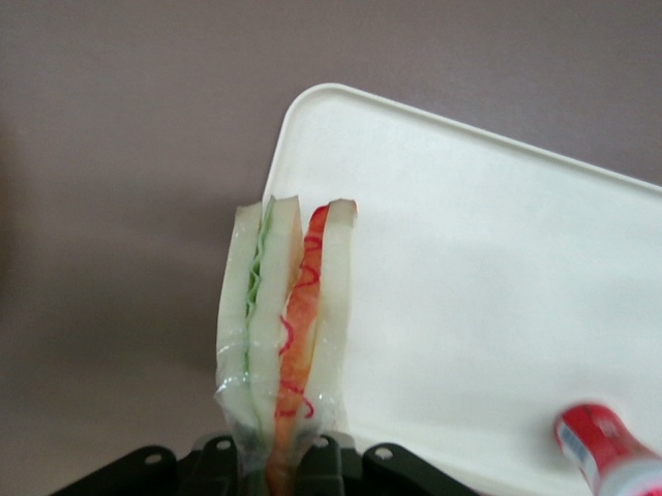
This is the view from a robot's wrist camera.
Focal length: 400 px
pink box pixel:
Pink box not visible
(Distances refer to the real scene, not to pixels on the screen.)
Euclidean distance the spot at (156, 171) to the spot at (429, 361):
26.2 cm
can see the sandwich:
True
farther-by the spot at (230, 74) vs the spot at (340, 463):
18.8 cm
